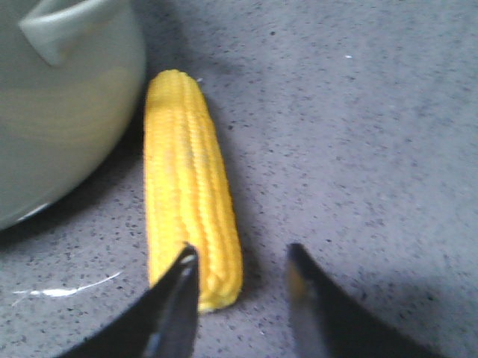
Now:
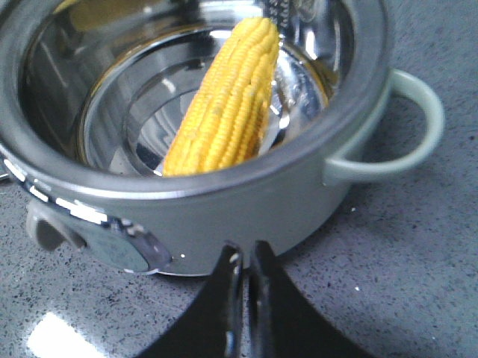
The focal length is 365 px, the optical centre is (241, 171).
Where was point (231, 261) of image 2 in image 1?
on the gripper
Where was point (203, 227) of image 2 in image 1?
out of view
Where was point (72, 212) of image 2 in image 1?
out of view
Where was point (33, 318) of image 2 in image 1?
out of view
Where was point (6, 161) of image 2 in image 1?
out of view
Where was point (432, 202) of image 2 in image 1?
[243, 98]
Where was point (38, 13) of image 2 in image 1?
out of view
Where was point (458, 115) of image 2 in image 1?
[260, 14]
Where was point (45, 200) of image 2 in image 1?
out of view
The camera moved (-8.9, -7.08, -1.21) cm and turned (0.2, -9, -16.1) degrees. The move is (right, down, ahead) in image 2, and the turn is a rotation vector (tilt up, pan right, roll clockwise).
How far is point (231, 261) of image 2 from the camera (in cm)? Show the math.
Same point in image 1: it moves with the camera, so can't triangulate
Depth ≈ 10.2 cm
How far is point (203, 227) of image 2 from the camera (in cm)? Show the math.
Same point in image 1: out of view, so can't triangulate
Depth ≈ 18.2 cm
